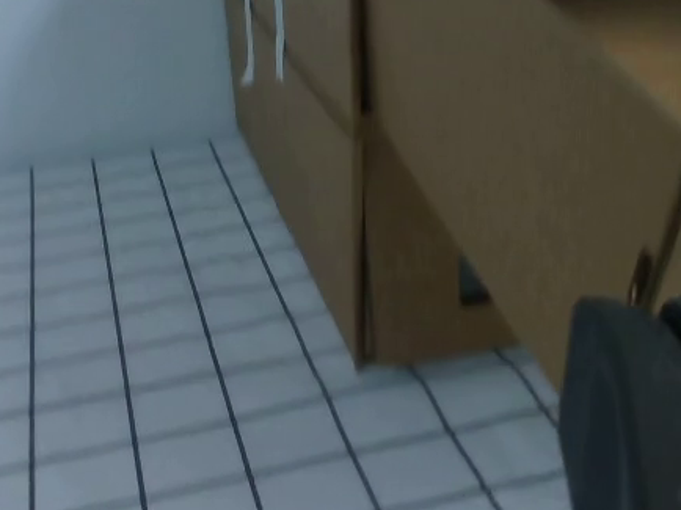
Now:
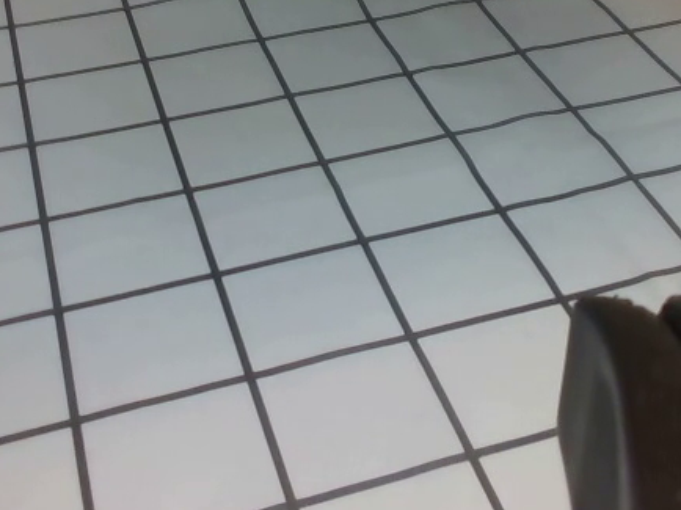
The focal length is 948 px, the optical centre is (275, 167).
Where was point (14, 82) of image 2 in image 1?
[138, 503]
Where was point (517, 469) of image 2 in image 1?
out of view
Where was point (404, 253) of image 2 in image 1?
out of view
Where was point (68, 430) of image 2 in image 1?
out of view
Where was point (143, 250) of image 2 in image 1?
out of view
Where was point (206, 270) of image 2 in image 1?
out of view
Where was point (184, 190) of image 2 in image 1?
out of view
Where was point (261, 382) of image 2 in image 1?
out of view
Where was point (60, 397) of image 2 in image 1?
out of view
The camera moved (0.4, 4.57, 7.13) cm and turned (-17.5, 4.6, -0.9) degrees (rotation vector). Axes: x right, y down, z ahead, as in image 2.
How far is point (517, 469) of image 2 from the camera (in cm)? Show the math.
In image 1: out of view, so can't triangulate
Depth ~ 24.3 cm
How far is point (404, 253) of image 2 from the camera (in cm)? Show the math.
In image 1: out of view, so can't triangulate
Depth ~ 29.8 cm
